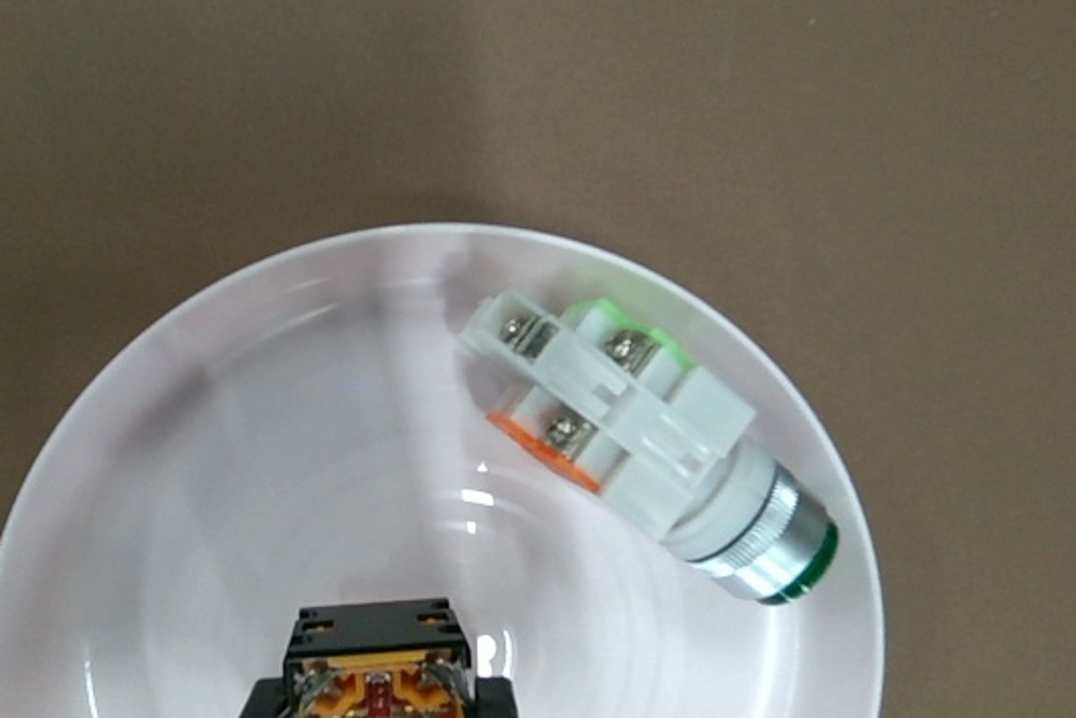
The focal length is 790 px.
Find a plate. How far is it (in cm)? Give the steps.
Pixel: (288, 450)
Opposite edges: (17, 502), (874, 560)
Size in pixels = sqrt((874 - 17)^2 + (560 - 502)^2) = 859 px
True size ≈ 17.3 cm
Depth = focal length * true size / size in pixels = 790 * 17.3 / 859 = 15.9 cm
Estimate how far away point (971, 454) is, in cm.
18.2
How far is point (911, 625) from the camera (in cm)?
18.6
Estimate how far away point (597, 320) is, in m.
0.141
